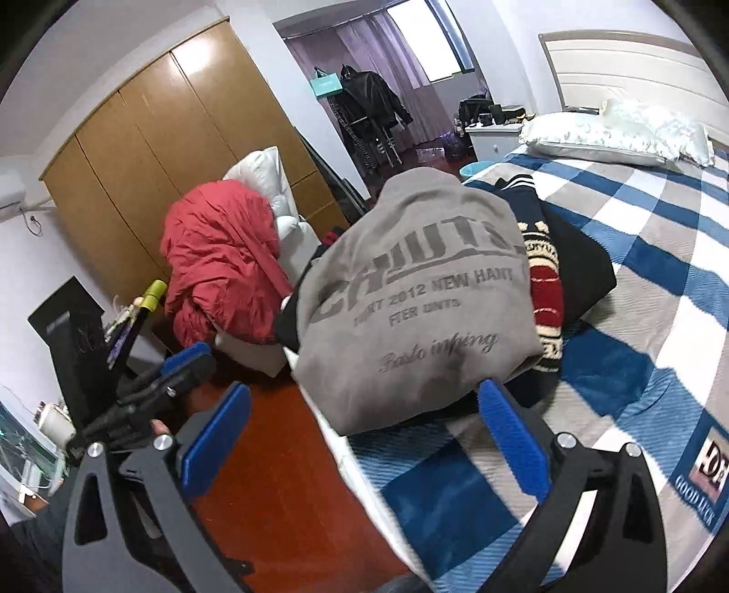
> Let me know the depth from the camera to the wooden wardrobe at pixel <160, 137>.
1.128 meters
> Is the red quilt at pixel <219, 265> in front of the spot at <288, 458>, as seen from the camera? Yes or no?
Yes
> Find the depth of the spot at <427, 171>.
0.445 meters
